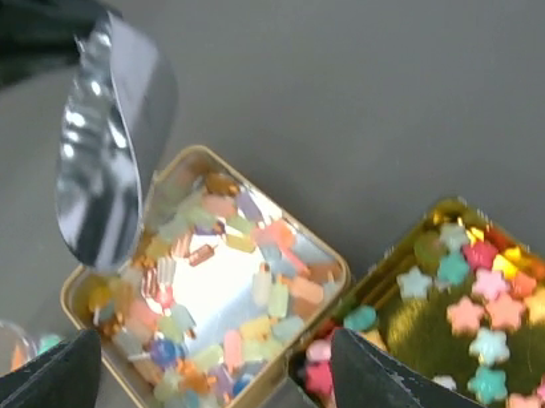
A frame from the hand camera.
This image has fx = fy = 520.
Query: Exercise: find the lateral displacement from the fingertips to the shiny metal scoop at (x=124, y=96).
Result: 3.1 cm left
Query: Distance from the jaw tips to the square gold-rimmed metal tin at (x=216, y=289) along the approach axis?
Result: about 19.5 cm
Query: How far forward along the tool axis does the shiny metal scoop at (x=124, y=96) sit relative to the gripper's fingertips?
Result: about 7.7 cm
